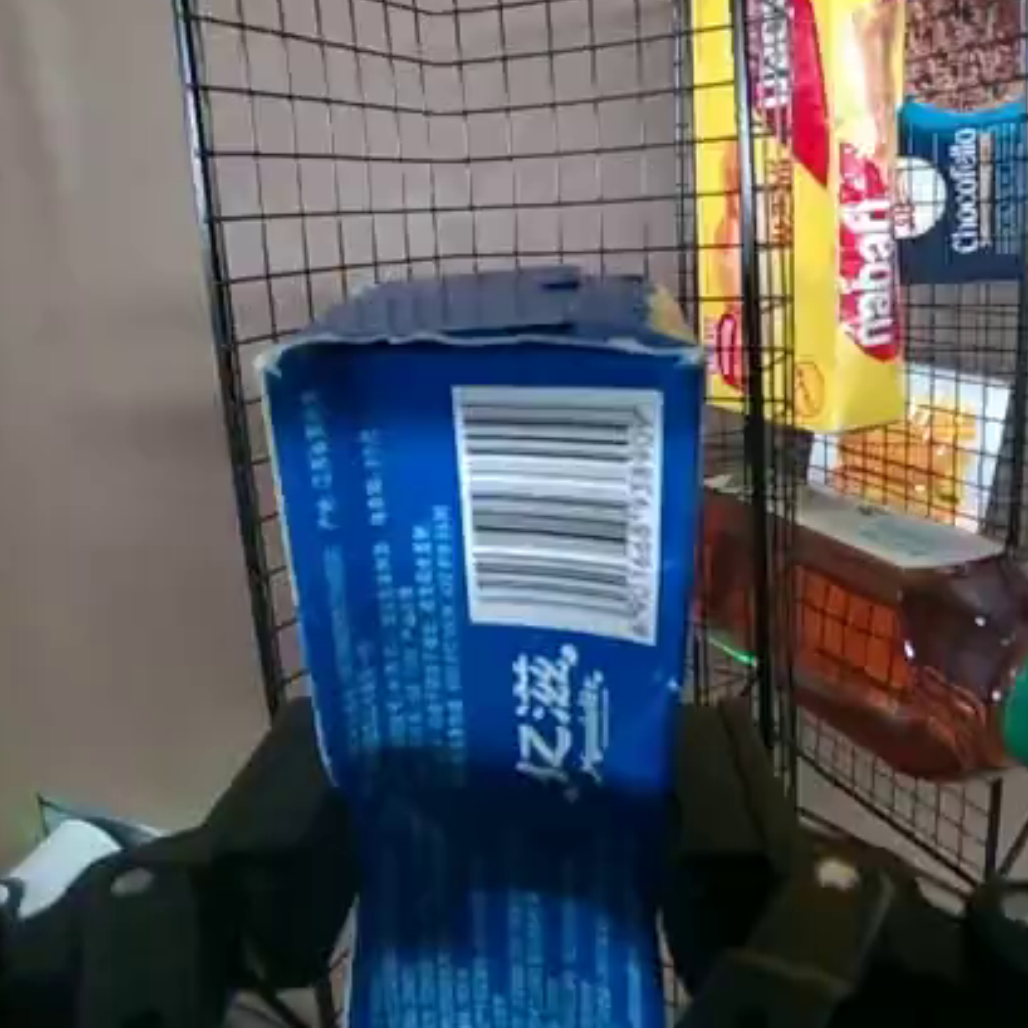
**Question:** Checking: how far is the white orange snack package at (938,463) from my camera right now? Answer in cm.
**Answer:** 52.3

